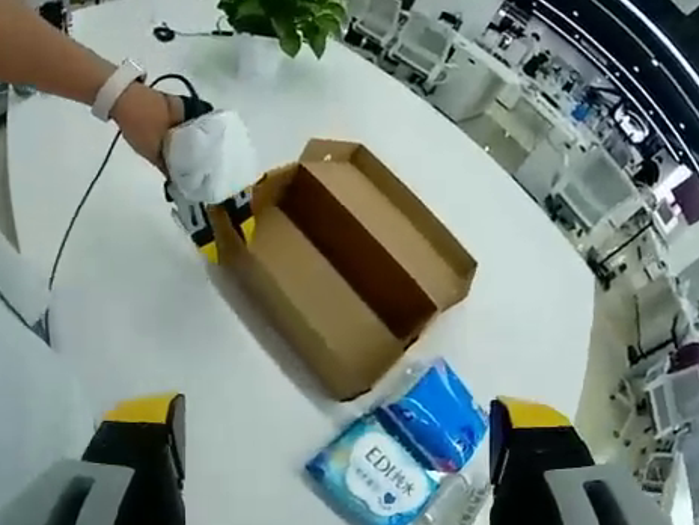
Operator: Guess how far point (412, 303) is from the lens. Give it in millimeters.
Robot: 418 mm.
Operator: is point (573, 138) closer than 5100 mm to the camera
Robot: Yes.
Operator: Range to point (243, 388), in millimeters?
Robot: 339 mm.
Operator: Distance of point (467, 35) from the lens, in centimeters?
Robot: 397.3 cm.
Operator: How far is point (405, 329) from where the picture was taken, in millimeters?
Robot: 441 mm.
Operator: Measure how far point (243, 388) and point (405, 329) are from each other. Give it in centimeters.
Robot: 23.4 cm.
